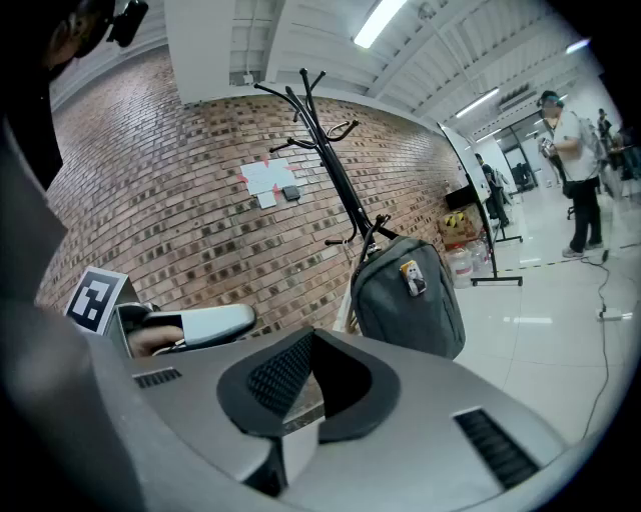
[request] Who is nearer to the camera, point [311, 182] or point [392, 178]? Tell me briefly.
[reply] Point [311, 182] is nearer the lens.
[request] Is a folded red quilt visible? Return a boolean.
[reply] False
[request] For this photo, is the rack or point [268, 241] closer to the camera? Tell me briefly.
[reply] The rack is the nearer one.
